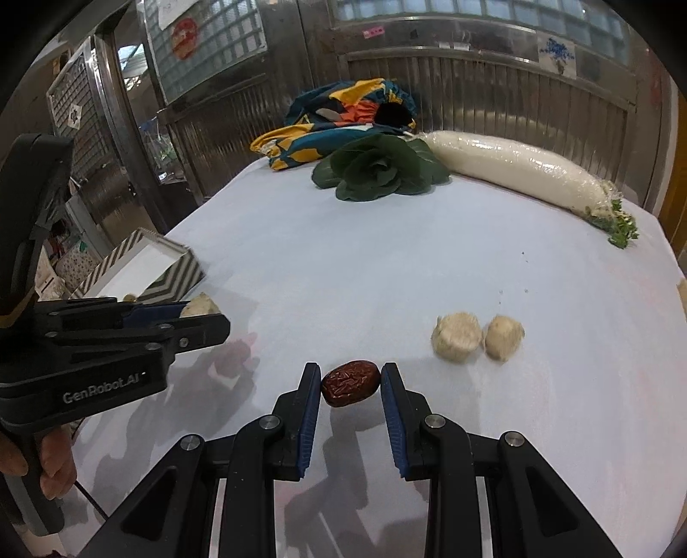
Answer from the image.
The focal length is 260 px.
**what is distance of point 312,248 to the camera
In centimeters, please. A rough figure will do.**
~25cm

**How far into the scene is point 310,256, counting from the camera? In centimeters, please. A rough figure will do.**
~24cm

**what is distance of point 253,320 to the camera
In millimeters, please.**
~201mm

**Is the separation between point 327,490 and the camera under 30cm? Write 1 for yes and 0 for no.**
1

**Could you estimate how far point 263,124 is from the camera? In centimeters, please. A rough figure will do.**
~62cm

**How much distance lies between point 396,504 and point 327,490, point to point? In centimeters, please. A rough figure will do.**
~4cm

